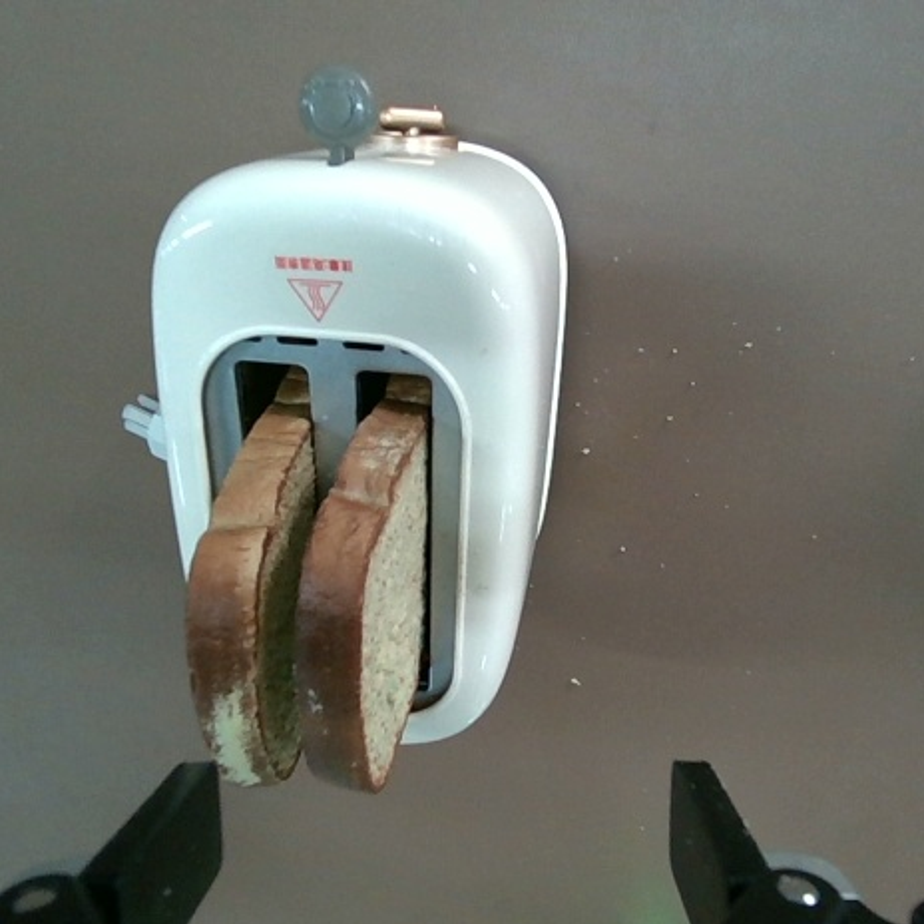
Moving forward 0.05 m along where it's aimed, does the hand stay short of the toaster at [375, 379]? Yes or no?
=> Yes.
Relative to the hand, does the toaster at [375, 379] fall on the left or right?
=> Left.
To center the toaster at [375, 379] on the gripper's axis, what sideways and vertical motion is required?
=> 0.031 m to the left, 0.090 m up.
